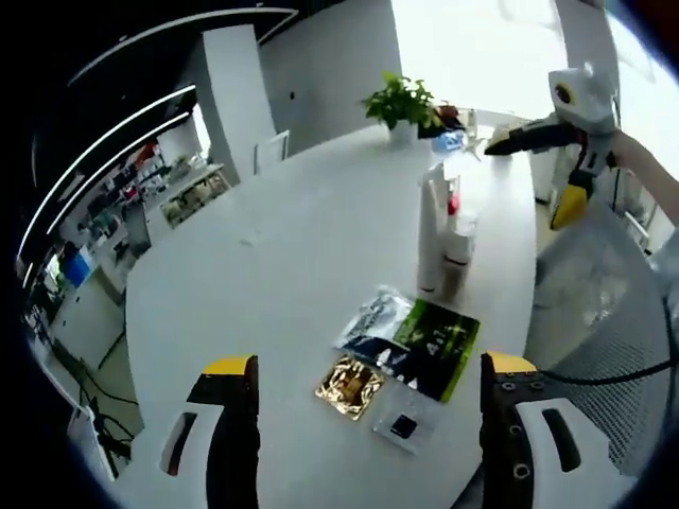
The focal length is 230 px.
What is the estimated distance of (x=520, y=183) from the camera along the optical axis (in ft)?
1.773

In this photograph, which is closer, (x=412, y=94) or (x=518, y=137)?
(x=518, y=137)

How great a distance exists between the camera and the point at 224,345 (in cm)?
29.1

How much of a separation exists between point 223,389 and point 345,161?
90.9 cm

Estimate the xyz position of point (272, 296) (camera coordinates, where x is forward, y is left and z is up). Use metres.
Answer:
(0.357, 0.152, -0.060)

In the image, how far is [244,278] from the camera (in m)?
0.405

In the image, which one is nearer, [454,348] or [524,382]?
[524,382]

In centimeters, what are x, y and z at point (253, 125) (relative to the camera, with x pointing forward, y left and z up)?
(206.9, 127.9, 159.6)

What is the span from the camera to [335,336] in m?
0.285

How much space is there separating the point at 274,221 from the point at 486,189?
0.581 metres

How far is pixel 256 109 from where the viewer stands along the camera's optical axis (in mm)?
1995

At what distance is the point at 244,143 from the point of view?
2093mm

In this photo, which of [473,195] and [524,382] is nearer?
[524,382]

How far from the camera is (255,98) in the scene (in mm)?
1898

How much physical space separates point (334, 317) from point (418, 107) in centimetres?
95.3

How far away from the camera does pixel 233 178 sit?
2275 mm

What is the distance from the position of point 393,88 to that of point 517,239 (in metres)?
0.901

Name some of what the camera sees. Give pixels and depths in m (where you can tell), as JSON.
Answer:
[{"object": "white-blue sachet", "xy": [371, 316], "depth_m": 0.298}, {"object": "mesh chair", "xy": [594, 318]}, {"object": "clear sachet", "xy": [403, 425]}, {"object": "potted plant", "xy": [401, 103], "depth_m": 0.812}, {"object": "green-black packet", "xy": [430, 345], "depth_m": 0.250}, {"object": "gold sachet", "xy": [348, 386], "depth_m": 0.231}]
